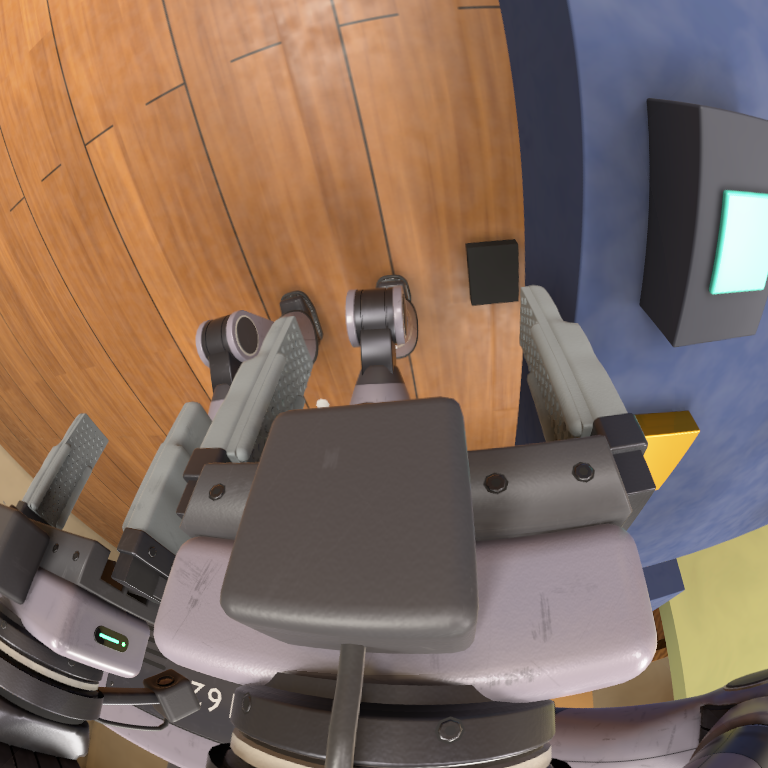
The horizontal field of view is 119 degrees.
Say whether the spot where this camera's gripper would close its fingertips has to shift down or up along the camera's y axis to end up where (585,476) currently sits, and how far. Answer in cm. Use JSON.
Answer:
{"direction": "down", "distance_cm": 4.2}

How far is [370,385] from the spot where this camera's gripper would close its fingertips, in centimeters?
46.8

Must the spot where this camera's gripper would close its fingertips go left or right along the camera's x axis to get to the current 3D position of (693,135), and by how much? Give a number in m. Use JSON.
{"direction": "right", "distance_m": 0.133}

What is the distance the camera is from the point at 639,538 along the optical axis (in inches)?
18.59

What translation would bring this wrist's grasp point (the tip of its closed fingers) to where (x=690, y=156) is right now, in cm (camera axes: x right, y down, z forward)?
(13.6, -8.4, -4.6)

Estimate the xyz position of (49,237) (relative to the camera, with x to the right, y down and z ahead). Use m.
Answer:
(-1.255, -0.549, 0.909)

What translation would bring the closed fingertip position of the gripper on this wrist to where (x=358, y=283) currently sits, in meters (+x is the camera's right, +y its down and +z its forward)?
(-0.085, -0.267, 0.890)

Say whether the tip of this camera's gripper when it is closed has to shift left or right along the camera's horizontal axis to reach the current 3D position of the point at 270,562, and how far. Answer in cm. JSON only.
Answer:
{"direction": "left", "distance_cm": 2.5}

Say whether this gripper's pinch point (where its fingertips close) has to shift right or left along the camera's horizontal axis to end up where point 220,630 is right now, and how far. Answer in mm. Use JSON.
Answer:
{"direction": "left", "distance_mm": 40}

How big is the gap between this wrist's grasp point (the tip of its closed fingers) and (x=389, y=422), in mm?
107

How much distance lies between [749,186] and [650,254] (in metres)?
0.082

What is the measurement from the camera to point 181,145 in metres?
0.760

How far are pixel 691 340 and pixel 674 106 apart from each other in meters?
0.135

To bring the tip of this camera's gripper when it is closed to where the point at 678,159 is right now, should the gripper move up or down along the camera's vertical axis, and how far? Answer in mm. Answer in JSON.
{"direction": "up", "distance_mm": 89}

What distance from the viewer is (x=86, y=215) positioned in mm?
873

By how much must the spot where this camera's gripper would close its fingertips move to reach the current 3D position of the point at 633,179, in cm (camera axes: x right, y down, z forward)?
(13.3, -9.4, 0.1)

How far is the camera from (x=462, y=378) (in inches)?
49.78

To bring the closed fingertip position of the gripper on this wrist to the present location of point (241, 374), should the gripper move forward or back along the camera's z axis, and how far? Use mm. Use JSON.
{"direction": "back", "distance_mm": 28}

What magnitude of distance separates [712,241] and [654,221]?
0.143 ft

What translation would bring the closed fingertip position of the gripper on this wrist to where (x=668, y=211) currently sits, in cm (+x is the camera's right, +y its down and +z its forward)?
(14.6, -7.1, -1.0)
